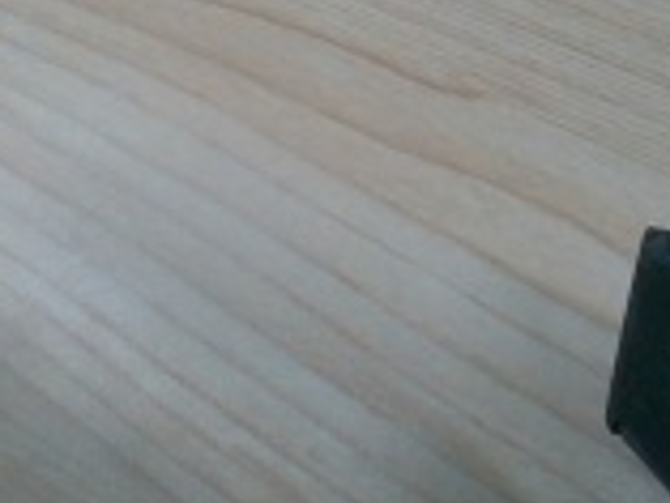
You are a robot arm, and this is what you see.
<question>How far is point (44, 121) from point (364, 130)? Answer in centimetres.</question>
<answer>5.1 centimetres.</answer>
<question>Please compute the straight-line distance between point (96, 155) and point (317, 449). Answer in centimetres.</question>
<answer>5.8 centimetres.</answer>
<question>Of the two, point (573, 223) and point (428, 496), which one is farther back?</question>
<answer>Point (573, 223).</answer>
<question>Measure how far point (531, 91) and point (573, 223) are from each other. Answer in centimetres.</question>
<answer>2.7 centimetres.</answer>
<question>What's the z-distance of point (96, 155) from the camera? Answer in centimetres.</question>
<answer>14.1 centimetres.</answer>
<question>Distance of point (531, 91) from camera < 30 centimetres? (yes/no)</question>
<answer>Yes.</answer>
<question>What margin of depth does point (364, 130) have over point (317, 449)? Answer in centimetres.</question>
<answer>3.2 centimetres.</answer>
